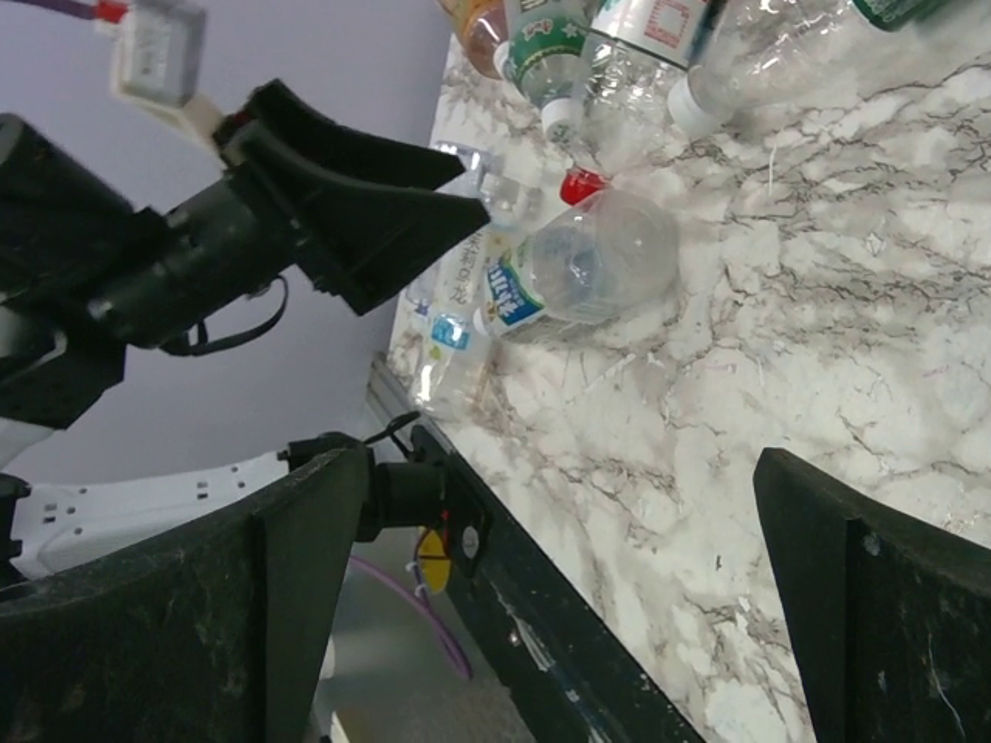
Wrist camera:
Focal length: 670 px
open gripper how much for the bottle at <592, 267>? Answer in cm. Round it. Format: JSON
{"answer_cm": 7}
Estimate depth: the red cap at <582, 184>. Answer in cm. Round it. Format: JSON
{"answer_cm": 43}
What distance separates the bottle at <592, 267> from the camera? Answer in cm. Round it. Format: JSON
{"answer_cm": 39}
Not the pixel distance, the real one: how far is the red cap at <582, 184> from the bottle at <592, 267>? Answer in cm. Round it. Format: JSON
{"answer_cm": 7}
